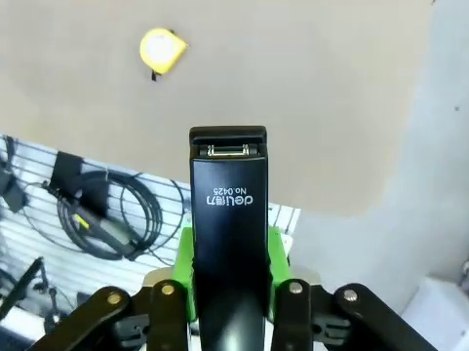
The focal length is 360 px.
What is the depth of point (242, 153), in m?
0.12
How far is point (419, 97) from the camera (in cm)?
143.3
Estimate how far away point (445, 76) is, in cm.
140.3
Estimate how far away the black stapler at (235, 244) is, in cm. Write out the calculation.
Actual size: about 2.5 cm
Edge pixels: (193, 246), (267, 244)
Size in pixels = sqrt((267 - 193)^2 + (246 - 244)^2) = 74 px
Depth = focal length * actual size / size in pixels = 360 * 2.5 / 74 = 12.2 cm
